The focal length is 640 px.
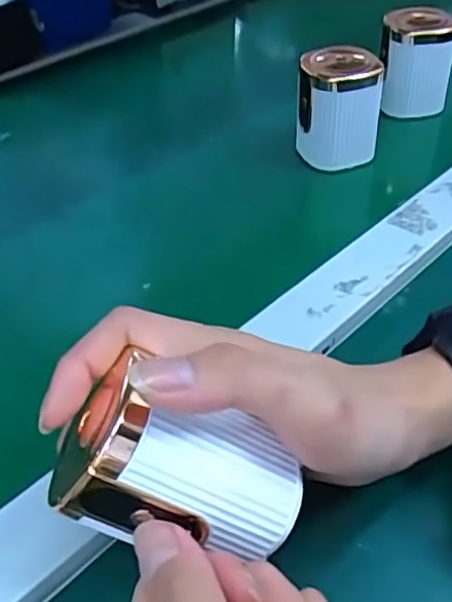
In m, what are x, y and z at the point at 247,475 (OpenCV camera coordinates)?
(0.007, 0.058, 0.216)

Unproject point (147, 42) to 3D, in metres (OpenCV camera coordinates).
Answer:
(-0.089, -0.293, 0.717)

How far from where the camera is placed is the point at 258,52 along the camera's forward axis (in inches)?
33.78

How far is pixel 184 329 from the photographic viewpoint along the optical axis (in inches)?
9.35

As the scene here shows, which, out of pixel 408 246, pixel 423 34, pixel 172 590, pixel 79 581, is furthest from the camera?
pixel 423 34

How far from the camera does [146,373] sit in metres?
0.19

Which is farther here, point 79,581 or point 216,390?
point 79,581

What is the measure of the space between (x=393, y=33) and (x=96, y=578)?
0.42 m

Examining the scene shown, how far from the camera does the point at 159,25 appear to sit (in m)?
0.72

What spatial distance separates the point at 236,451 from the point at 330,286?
0.555 feet

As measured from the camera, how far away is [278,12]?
0.81 m

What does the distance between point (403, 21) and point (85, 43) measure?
35.1 centimetres

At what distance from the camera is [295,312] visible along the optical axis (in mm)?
352

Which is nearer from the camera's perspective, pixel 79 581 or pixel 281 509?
pixel 281 509

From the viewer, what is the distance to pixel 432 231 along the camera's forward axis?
1.294 ft

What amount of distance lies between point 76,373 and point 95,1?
53.3 cm

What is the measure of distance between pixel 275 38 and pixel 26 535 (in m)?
0.74

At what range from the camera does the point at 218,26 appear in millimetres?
743

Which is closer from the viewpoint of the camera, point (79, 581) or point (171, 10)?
point (79, 581)

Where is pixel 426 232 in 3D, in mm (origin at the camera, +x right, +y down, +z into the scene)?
(125, -43, 394)

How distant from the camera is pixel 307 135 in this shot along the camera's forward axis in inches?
18.17

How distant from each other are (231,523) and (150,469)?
0.03 meters

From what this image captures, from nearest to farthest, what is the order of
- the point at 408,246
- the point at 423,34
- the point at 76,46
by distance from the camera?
the point at 408,246
the point at 423,34
the point at 76,46
